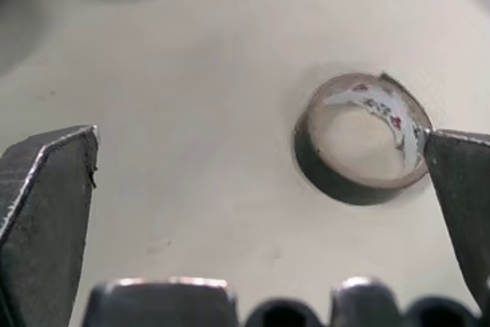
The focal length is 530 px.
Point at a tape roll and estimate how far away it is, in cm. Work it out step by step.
Pixel: (379, 96)
Edges: (315, 92), (409, 186)
Size in pixels = √((409 − 315)² + (186 − 92)²) = 133 px
Physical size ≈ 4.8 cm
Depth = focal length × physical size / size in pixels = 530 × 4.8 / 133 = 19.1 cm
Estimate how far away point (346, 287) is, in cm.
5.8
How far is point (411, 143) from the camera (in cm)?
20.8
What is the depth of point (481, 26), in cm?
25.8
